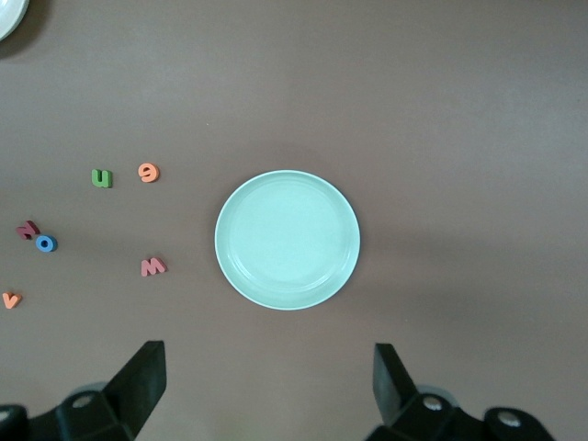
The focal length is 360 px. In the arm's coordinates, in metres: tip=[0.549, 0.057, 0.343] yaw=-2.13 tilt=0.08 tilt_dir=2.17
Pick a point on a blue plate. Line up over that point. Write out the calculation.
Blue plate: at (287, 234)
Where the gripper would land: (294, 217)
Gap right in the picture ≈ -0.011 m
Gap up in the picture ≈ -0.024 m
Picture right, in the arm's axes = (cos(yaw), sin(yaw)) = (cos(-2.13), sin(-2.13)) = (-0.531, -0.848)
Picture up, in the arm's axes = (-sin(yaw), cos(yaw)) = (0.848, -0.531)
Move = gap right × picture right + gap up × picture up = -0.011 × (-0.531, -0.848) + (-0.024) × (0.848, -0.531) = (-0.015, 0.022) m
Goal = tip + move = (0.549, 0.057) + (-0.015, 0.022) = (0.534, 0.079) m
Distance to move = √((-0.015)² + 0.022²) = 0.027 m
Lined up before the move (within 0.02 m)? 0.027 ≥ 0.02, so no
